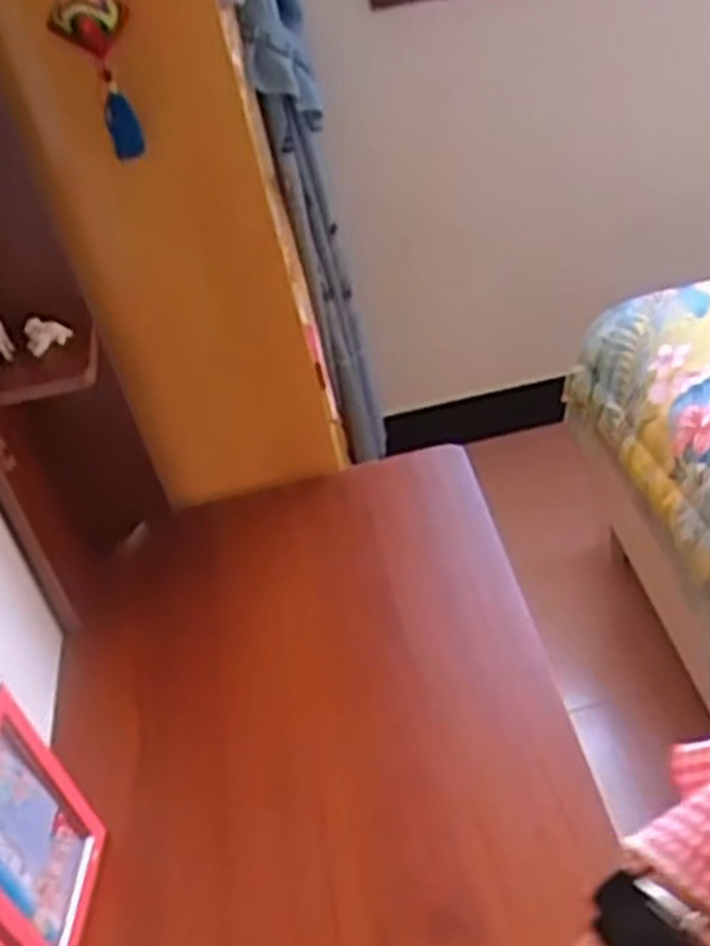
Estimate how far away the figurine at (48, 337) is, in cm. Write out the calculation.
Edges: (23, 335), (74, 335)
Physical size ≈ 4.7 cm
Size in pixels = 74 - 23 = 51 px
Focal length ≈ 990 px
Depth = focal length * physical size / size in pixels = 990 * 4.7 / 51 = 91.2 cm
